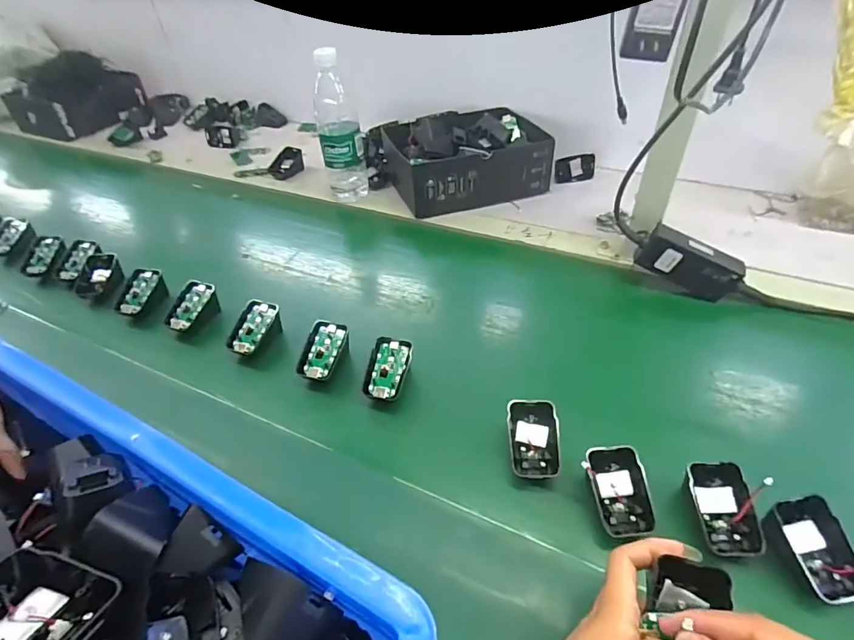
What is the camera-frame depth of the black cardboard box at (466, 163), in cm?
79.5
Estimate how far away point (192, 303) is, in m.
0.58
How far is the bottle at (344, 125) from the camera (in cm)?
74.4
